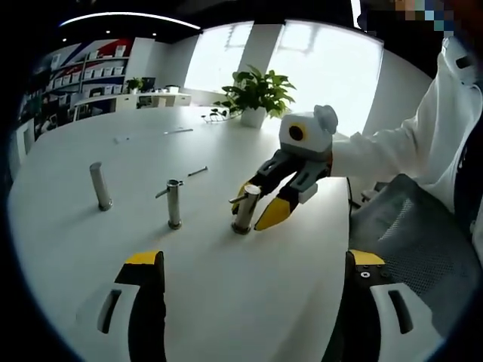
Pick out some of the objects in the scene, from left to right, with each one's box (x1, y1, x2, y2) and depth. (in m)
green potted plant: [126, 78, 143, 94]; 1.974 m
metal cylinder: [167, 179, 183, 229]; 0.150 m
green potted plant: [210, 65, 296, 128]; 0.739 m
metal cylinder: [232, 185, 261, 235]; 0.202 m

